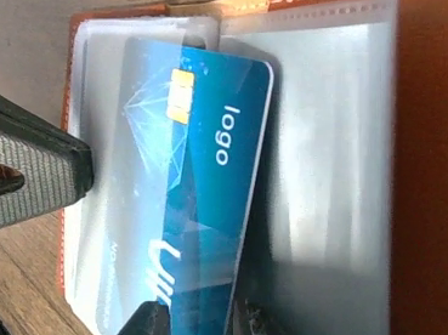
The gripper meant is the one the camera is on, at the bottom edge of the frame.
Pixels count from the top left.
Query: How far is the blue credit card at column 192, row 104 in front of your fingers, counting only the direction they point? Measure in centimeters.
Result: 2.2
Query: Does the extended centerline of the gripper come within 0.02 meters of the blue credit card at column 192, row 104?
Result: No
